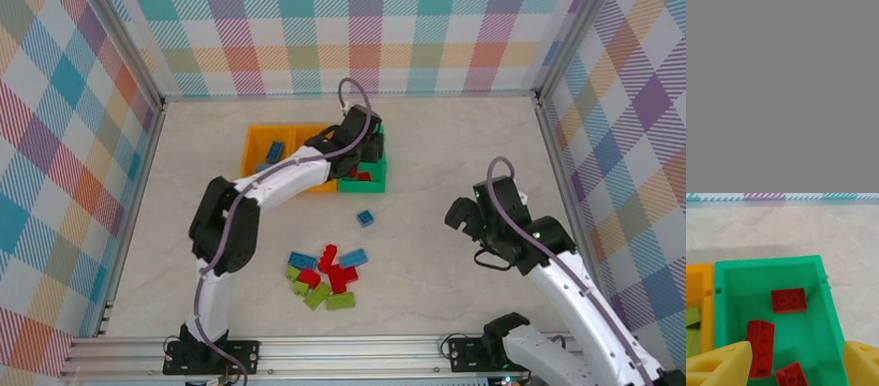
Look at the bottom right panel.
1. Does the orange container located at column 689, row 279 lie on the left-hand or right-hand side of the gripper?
left
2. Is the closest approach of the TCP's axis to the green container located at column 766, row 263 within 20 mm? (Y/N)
N.
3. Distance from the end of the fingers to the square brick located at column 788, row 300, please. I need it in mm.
130
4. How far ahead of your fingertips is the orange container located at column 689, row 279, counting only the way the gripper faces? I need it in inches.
3.5
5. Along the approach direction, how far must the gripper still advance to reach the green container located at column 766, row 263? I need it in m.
0.104
